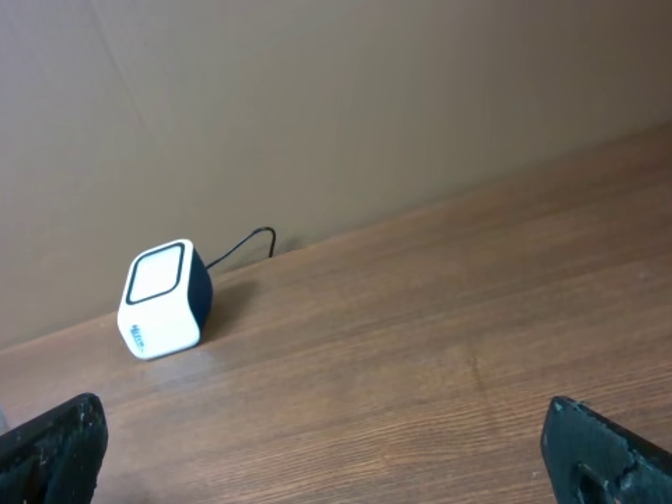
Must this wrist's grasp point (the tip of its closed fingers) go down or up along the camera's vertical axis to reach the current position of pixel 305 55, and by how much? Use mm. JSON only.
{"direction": "up", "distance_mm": 272}

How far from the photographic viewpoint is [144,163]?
603 mm

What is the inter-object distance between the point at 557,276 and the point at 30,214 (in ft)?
2.22

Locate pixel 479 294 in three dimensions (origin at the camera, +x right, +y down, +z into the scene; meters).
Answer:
(0.128, 0.038, 0.410)

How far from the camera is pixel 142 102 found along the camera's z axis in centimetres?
56.7

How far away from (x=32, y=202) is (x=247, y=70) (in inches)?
14.19

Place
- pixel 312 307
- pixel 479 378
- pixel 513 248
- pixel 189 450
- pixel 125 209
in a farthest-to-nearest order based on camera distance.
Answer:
pixel 125 209 > pixel 312 307 > pixel 513 248 > pixel 189 450 > pixel 479 378

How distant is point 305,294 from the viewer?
51.8cm

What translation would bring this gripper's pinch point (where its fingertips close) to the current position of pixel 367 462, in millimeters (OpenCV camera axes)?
(23, 104, 203)

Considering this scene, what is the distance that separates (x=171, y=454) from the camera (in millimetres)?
367

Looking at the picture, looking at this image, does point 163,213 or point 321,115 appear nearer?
point 321,115

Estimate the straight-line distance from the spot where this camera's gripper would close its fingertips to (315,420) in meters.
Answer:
0.27

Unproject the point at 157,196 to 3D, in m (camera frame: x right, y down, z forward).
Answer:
(-0.248, -0.077, 0.624)

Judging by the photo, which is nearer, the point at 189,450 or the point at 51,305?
the point at 189,450

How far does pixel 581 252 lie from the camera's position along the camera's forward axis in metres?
0.41

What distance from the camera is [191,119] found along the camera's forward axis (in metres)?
0.58

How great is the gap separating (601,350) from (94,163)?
2.012ft

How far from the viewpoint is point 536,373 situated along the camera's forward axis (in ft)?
1.03

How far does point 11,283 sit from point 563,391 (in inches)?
29.70

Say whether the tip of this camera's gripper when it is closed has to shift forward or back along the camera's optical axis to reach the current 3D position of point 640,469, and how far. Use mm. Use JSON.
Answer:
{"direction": "back", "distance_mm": 28}

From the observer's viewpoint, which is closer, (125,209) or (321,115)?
(321,115)

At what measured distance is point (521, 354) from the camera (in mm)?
333

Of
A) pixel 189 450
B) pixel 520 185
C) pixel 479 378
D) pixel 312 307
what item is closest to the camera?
pixel 479 378

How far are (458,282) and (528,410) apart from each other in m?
0.16

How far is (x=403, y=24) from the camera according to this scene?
532 millimetres

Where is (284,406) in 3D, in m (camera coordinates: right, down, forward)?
(-0.042, 0.127, 0.371)

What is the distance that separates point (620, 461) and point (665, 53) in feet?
2.13
